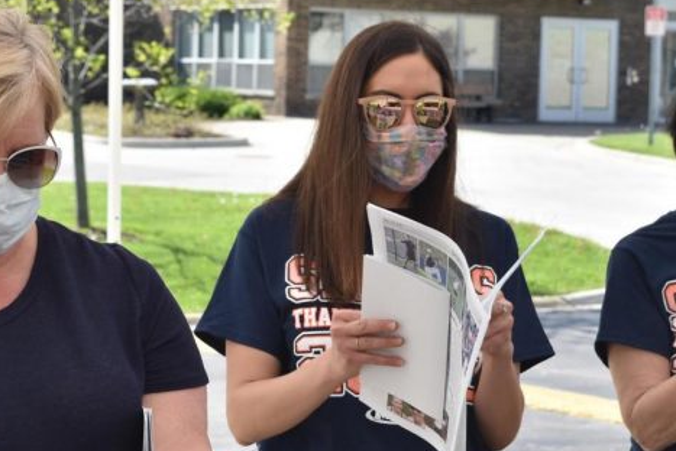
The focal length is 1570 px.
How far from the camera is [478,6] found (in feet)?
125

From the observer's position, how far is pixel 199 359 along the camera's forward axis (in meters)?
2.55

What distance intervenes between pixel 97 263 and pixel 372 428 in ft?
2.18

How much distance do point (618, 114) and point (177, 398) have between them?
37.9m

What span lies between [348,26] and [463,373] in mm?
34376

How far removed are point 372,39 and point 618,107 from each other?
37.3m

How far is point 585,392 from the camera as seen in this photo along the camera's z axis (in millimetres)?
10683

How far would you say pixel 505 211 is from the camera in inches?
770

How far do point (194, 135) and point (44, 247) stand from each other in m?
27.0

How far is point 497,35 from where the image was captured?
3814 cm

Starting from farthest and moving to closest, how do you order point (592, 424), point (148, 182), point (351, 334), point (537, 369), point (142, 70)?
point (142, 70)
point (148, 182)
point (537, 369)
point (592, 424)
point (351, 334)

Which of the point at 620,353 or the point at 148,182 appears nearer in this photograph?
the point at 620,353

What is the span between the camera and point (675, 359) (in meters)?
3.05

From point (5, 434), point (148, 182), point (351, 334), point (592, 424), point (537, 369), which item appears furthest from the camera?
point (148, 182)

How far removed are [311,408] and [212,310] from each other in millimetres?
314

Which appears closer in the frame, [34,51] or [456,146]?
[34,51]

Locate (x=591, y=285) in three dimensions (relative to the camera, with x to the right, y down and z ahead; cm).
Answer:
(243, 58, 1503)

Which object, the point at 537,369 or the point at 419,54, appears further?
the point at 537,369

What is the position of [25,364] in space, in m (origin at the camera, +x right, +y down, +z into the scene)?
(-0.45, 0.20, 2.27)

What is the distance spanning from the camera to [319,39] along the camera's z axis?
36693 millimetres

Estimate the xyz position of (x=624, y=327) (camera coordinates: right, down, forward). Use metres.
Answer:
(0.56, 0.20, 3.04)

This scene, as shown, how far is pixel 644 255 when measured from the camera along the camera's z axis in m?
3.09

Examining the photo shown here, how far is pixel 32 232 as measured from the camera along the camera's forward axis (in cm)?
241
